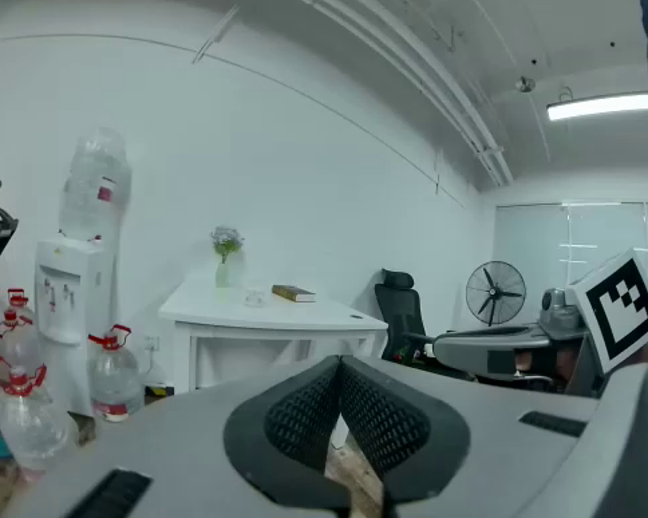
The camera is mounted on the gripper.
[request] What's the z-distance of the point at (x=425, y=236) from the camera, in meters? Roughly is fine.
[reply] 2.09
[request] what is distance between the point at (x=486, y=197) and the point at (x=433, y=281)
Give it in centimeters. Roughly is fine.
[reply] 205
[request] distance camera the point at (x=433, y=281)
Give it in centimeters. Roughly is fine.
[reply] 221
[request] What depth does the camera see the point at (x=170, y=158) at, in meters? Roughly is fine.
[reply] 0.96
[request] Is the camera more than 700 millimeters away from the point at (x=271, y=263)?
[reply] Yes.
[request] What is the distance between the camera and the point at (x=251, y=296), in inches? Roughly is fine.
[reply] 31
